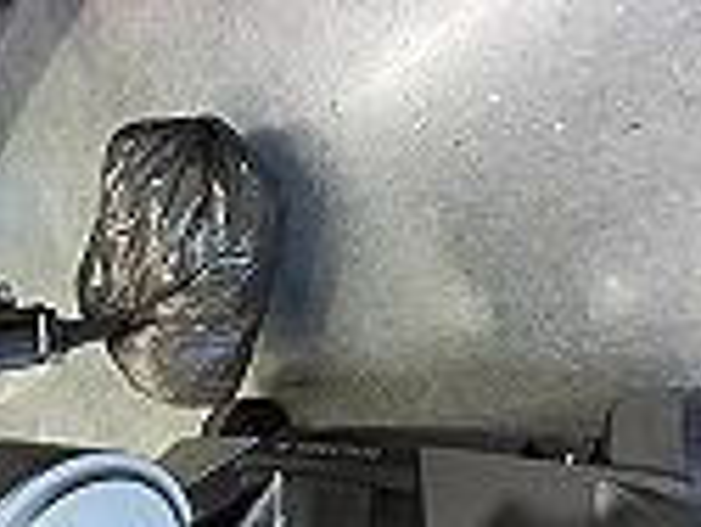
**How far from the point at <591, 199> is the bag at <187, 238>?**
42.0 cm

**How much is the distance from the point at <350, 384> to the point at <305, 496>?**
23.3 cm

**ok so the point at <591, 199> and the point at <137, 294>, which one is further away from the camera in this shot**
The point at <137, 294>

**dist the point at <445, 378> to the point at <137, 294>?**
38.0 cm

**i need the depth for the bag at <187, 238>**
56.7 cm

